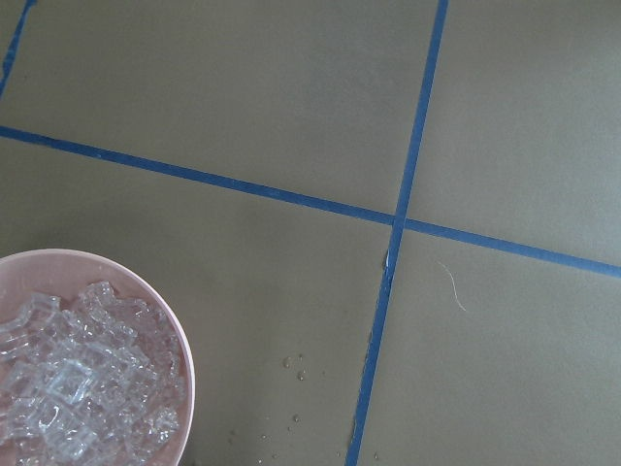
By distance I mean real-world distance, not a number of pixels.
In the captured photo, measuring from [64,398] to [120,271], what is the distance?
0.12 m

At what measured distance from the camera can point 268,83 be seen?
0.44 metres

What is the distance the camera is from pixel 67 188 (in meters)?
0.42

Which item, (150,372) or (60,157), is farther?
(60,157)

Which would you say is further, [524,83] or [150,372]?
[524,83]

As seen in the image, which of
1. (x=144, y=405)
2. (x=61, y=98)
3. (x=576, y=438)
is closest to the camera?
(x=144, y=405)

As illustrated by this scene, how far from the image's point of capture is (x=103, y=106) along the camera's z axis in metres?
0.43

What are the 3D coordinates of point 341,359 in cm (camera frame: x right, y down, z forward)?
(2.6, 11.5, 40.2)

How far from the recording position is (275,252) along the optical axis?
41.4 cm

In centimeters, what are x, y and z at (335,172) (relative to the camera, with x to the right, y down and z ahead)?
(2.2, -5.6, 42.8)

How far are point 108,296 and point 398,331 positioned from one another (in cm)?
25.1

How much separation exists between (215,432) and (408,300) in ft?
0.68

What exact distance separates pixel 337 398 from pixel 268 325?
3.47 inches

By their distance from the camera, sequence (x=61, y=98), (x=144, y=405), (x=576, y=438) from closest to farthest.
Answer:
(x=144, y=405) < (x=576, y=438) < (x=61, y=98)

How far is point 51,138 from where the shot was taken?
1.388ft

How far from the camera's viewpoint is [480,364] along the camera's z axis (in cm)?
40.6

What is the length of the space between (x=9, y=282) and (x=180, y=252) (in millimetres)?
132

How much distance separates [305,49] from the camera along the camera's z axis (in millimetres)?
446

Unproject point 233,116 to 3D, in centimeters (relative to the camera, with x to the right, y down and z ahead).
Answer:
(-7.6, -11.1, 43.3)

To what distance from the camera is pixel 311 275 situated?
412 millimetres

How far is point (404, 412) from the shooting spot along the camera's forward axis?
0.40 metres

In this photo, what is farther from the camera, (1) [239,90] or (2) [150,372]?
(1) [239,90]

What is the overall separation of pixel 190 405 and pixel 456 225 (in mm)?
278
